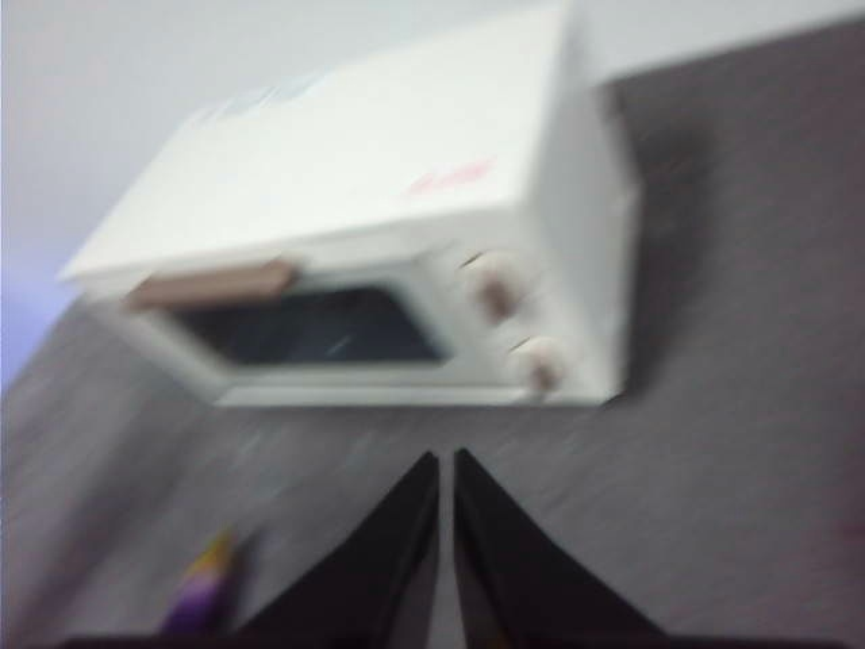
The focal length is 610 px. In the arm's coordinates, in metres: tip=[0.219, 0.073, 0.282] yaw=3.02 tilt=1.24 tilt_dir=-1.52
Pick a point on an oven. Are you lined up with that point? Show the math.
Oven: pixel (380, 258)
Spot straight below the gripper: below the picture
Offset right in the picture ≈ -0.074 m
Offset up in the picture ≈ 0.199 m
Picture right, in the arm's axes = (cos(yaw), sin(yaw)) = (cos(3.02), sin(3.02)) = (-0.993, 0.121)
Picture up, in the arm's axes = (-sin(yaw), cos(yaw)) = (-0.121, -0.993)
Move = offset right × picture right + offset up × picture up = -0.074 × (-0.993, 0.121) + 0.199 × (-0.121, -0.993) = (0.049, -0.207) m
Goal = tip + move = (0.219, 0.073) + (0.049, -0.207) = (0.268, -0.134) m
Length of the move = √(0.049² + (-0.207)²) = 0.213 m
Lined up (within 0.02 m)? 0.213 ≥ 0.02, so no
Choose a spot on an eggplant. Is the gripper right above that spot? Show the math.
Eggplant: pixel (204, 595)
Spot straight below the gripper: below the picture
Offset right in the picture ≈ -0.300 m
Offset up in the picture ≈ 0.120 m
Picture right, in the arm's axes = (cos(yaw), sin(yaw)) = (cos(3.02), sin(3.02)) = (-0.993, 0.121)
Picture up, in the arm's axes = (-sin(yaw), cos(yaw)) = (-0.121, -0.993)
Move = offset right × picture right + offset up × picture up = -0.300 × (-0.993, 0.121) + 0.120 × (-0.121, -0.993) = (0.283, -0.155) m
Goal = tip + move = (0.219, 0.073) + (0.283, -0.155) = (0.502, -0.082) m
Length of the move = √(0.283² + (-0.155)²) = 0.323 m
Lined up (within 0.02 m)? 0.323 ≥ 0.02, so no
